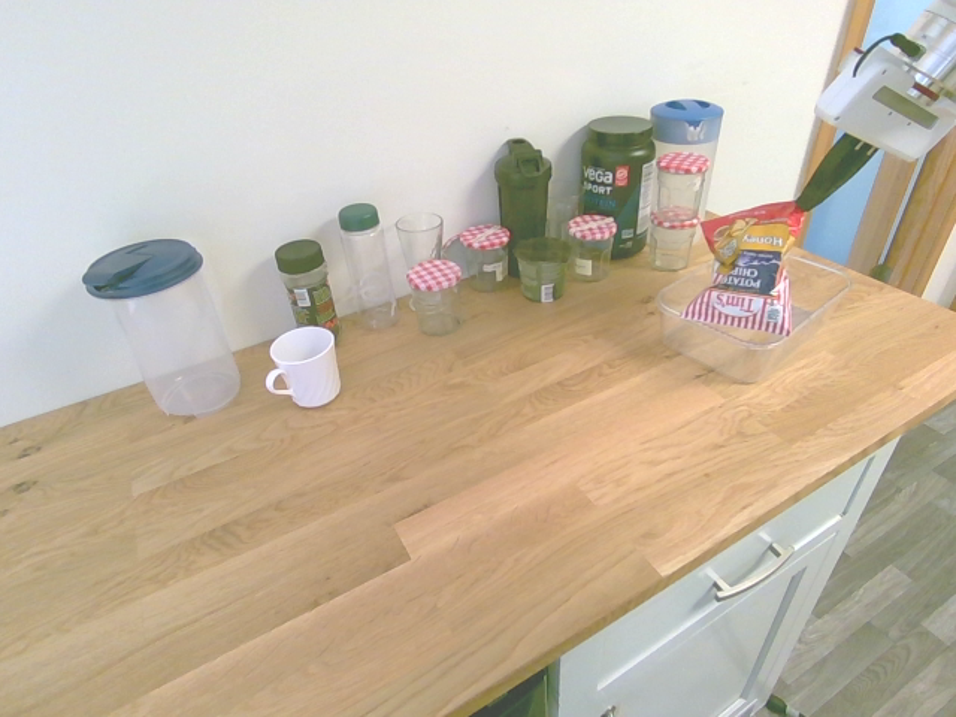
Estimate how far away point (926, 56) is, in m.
0.611
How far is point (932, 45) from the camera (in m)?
0.606
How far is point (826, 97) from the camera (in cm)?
63.9
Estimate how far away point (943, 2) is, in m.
0.537
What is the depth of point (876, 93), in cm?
62.9
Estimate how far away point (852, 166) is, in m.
0.711
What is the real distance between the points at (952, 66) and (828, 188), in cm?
16.2
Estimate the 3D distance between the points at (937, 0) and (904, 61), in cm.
9.0
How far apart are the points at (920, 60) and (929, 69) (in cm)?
1.3
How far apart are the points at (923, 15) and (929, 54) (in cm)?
4.6
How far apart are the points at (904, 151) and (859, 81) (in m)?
0.156
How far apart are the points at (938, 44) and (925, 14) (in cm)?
4.1
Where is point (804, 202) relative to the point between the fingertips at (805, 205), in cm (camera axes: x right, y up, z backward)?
-0.6, 0.2, 0.7
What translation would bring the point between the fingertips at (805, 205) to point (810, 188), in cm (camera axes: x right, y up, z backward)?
-0.3, 1.7, 1.5
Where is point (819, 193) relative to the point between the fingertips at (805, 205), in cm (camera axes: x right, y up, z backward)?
0.2, 0.8, 2.6
